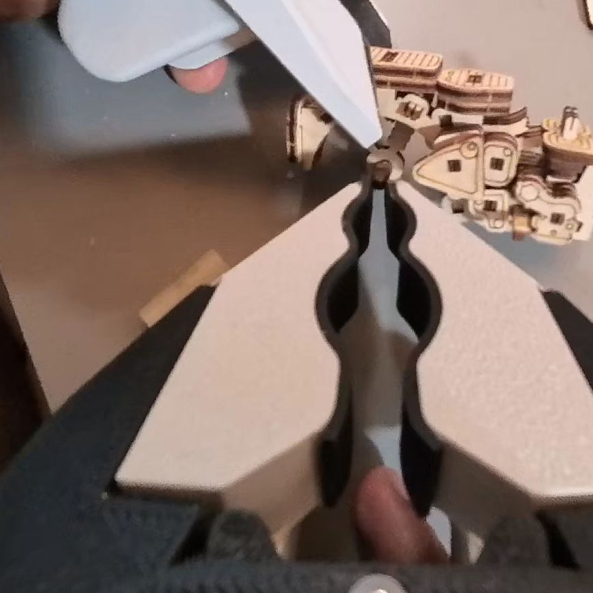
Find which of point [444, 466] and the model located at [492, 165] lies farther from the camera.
model located at [492, 165]
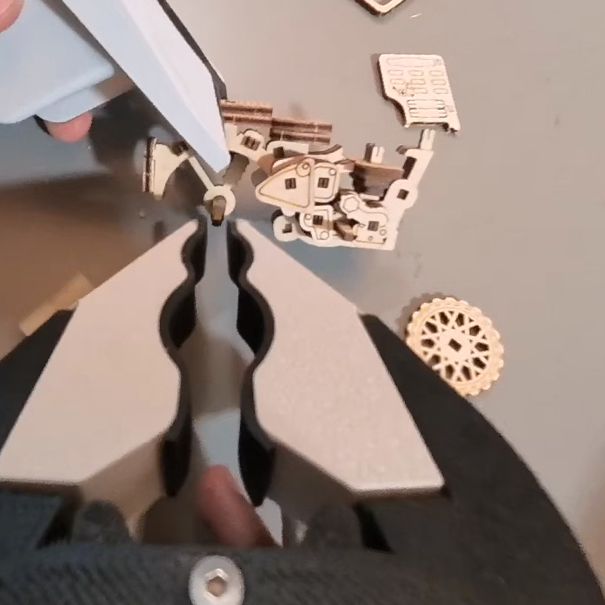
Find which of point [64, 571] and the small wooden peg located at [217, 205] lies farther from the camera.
small wooden peg located at [217, 205]
